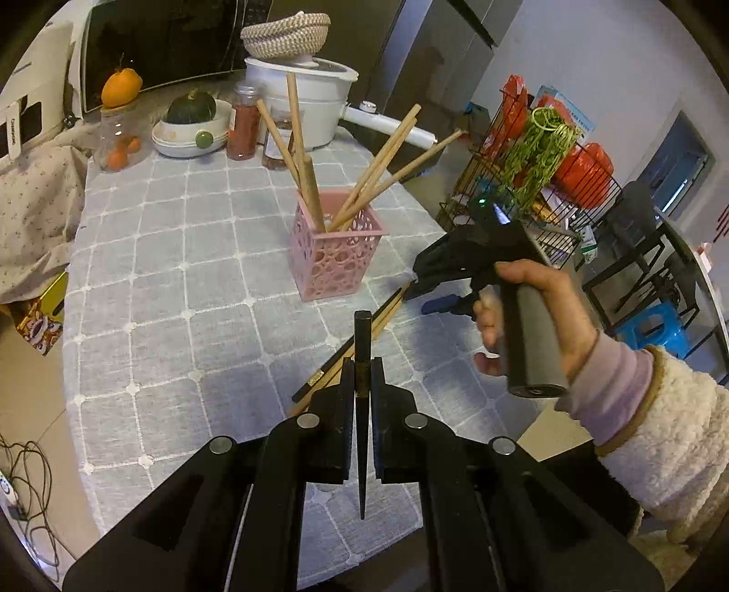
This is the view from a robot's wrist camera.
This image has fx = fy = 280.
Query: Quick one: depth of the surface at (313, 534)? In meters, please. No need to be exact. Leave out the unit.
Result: 0.17
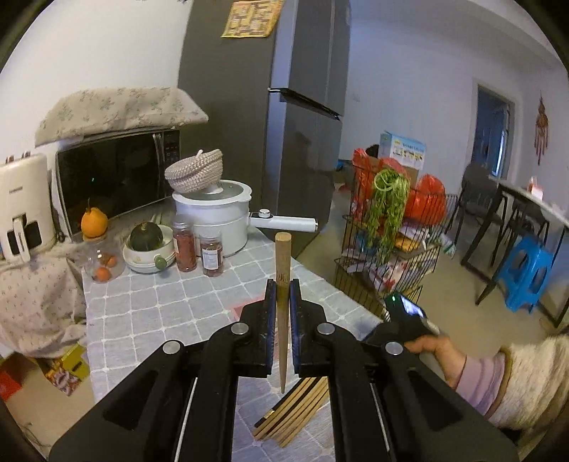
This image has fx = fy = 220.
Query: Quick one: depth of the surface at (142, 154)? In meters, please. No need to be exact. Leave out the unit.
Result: 0.54
